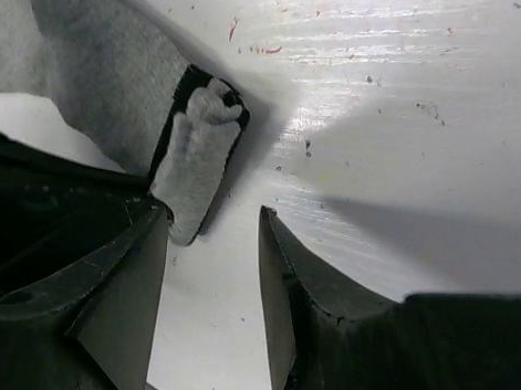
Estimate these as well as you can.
how far away is the grey fabric sock @ <93, 63> from the camera in this shot
=> The camera is 202 millimetres from the grey fabric sock @ <93, 63>.
What side-to-side motion aligns the claw with the grey fabric sock @ <93, 63>?
=> Roughly 58 millimetres to the left for the grey fabric sock @ <93, 63>.
